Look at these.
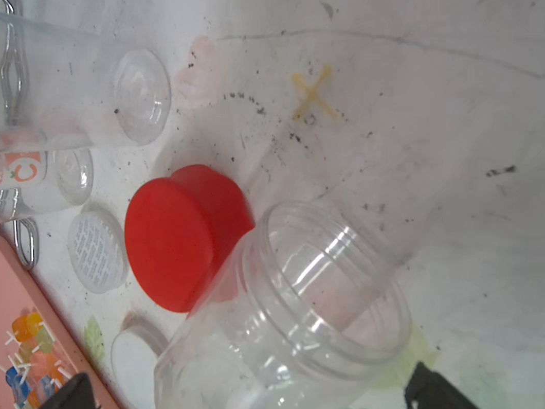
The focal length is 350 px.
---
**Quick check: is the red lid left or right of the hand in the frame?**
Left.

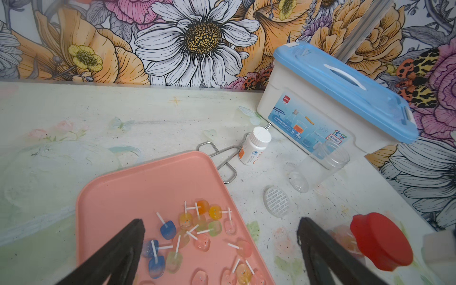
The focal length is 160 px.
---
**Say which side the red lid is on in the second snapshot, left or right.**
Right.

